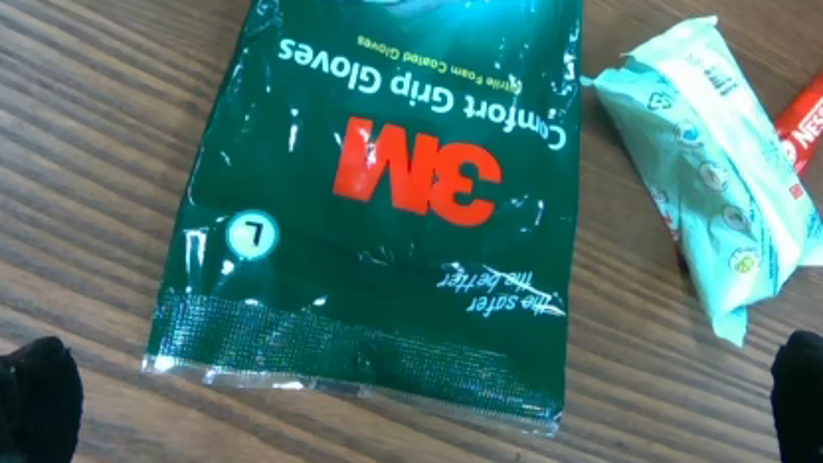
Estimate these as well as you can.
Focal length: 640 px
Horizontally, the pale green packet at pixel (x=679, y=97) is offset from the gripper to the right.
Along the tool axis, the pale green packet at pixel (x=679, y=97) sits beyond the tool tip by 17 cm.
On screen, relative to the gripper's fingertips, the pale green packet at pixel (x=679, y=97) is higher.
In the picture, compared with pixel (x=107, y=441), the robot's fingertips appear higher.
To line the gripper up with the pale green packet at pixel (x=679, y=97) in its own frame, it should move 9 cm to the right and 2 cm down.
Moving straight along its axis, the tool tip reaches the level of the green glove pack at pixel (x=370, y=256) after 10 cm.
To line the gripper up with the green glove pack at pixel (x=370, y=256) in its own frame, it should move 2 cm to the left and 5 cm down.
